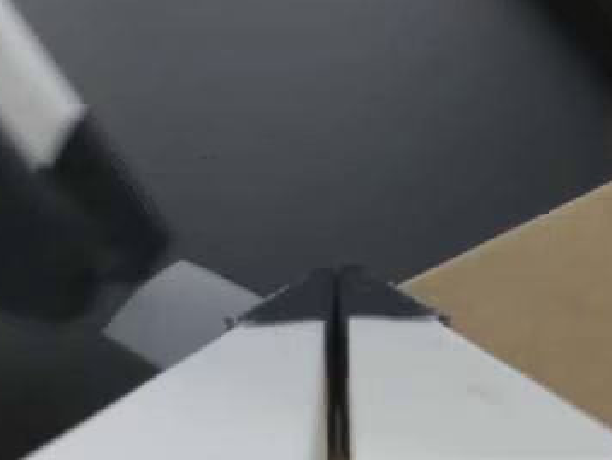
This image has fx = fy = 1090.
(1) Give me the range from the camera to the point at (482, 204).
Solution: approx. 34.2 cm
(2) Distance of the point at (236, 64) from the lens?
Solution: approx. 36.7 cm
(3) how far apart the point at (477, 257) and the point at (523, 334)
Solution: approx. 1.6 cm
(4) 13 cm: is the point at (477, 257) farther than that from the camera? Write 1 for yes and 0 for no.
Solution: 1
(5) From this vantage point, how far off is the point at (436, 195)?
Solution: approx. 34.2 cm
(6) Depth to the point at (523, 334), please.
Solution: approx. 17.4 cm
